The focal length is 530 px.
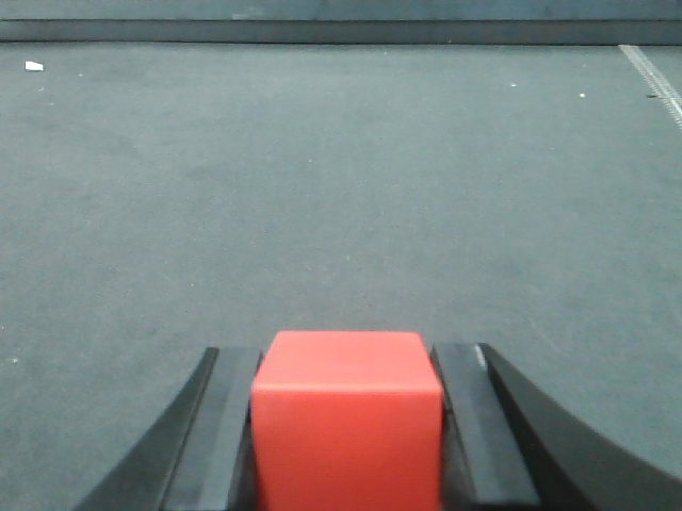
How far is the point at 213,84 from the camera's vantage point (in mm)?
833

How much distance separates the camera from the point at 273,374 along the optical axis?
97mm

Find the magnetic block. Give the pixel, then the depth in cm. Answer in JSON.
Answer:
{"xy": [348, 421], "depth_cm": 9.4}

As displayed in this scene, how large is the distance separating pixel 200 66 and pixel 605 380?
30.74 inches

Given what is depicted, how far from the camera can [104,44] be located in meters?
1.01

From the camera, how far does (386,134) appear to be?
0.67 metres

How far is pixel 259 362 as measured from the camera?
0.10 metres

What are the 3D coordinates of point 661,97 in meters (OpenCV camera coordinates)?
(0.429, -0.189, 0.711)

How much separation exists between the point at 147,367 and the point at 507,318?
27.7cm

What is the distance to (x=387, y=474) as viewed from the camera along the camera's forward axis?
9.5 cm

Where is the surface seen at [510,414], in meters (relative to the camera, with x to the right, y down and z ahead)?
(0.028, 0.029, 0.086)

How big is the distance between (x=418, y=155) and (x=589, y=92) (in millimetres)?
295

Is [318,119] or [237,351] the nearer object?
[237,351]

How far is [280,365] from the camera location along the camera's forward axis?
100 millimetres

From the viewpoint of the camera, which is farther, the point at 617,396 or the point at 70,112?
the point at 70,112

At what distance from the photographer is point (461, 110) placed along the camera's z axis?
0.71m

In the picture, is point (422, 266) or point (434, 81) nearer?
point (422, 266)

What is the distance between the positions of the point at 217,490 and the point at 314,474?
0.03 metres
